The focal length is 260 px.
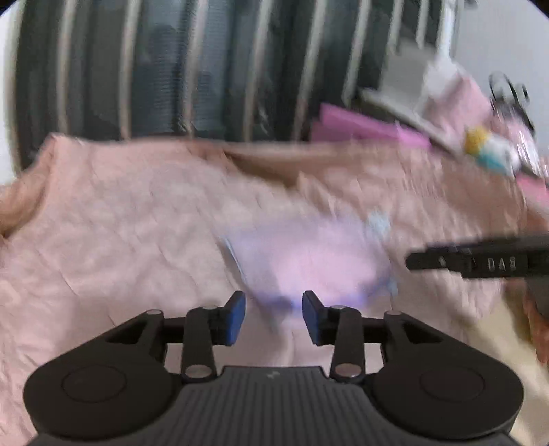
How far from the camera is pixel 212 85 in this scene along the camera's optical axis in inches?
18.50

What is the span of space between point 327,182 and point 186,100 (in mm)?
321

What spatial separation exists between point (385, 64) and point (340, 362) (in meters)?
0.745

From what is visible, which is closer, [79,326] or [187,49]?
[79,326]

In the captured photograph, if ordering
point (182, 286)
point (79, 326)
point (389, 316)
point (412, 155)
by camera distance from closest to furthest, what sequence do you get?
point (389, 316)
point (79, 326)
point (182, 286)
point (412, 155)

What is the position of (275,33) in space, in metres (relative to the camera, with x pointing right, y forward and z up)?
(0.003, 0.498, 0.502)

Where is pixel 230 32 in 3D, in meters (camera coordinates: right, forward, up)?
(-0.092, 0.414, 0.424)

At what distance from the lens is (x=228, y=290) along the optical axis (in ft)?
0.736

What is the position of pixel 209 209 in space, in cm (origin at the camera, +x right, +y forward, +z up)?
(-8.6, 33.5, 3.3)

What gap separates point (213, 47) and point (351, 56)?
13.69 inches

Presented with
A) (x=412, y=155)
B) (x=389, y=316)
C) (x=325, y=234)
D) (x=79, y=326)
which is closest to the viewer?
(x=389, y=316)

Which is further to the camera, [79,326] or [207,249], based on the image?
[207,249]

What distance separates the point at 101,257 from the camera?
0.228m

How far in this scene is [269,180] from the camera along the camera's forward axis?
17.08 inches

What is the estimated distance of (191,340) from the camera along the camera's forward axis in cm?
7.3

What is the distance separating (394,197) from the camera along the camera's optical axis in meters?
0.395

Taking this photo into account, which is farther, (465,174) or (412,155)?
(412,155)

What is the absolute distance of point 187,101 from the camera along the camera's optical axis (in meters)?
0.444

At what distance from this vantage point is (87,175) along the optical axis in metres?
0.346

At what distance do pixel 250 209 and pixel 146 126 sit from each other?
326 mm

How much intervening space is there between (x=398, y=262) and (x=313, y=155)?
0.215 meters

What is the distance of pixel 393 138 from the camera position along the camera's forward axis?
1.353 feet

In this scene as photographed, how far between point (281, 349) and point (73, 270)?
21.9cm
